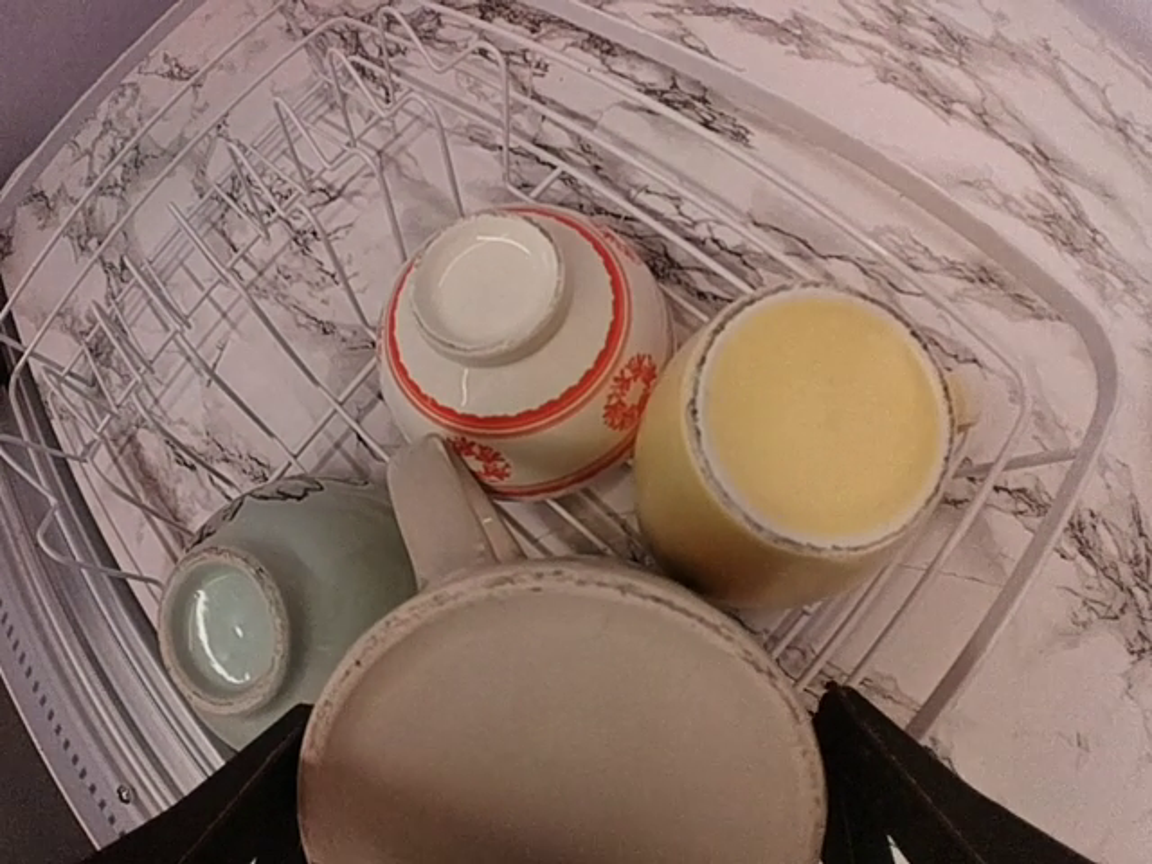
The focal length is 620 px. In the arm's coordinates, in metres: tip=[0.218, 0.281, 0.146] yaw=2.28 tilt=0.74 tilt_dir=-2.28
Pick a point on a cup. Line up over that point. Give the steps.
Cup: pixel (798, 436)
Going straight down, the gripper lands at: (568, 742)
Gap right in the picture ≈ 0.043 m
Gap up in the picture ≈ 0.051 m
Picture right, in the arm's axes = (cos(yaw), sin(yaw)) = (cos(2.28), sin(2.28)) = (-0.651, 0.759)
Picture up, in the arm's axes = (-sin(yaw), cos(yaw)) = (-0.759, -0.651)
Move = gap right × picture right + gap up × picture up = 0.043 × (-0.651, 0.759) + 0.051 × (-0.759, -0.651) = (-0.067, -0.001) m
New position = tip + move = (0.218, 0.281) + (-0.067, -0.001) = (0.151, 0.280) m
Distance to move = √((-0.067)² + (-0.001)²) = 0.067 m
Lined up to begin with (within 0.02 m)? 0.067 ≥ 0.02, so no
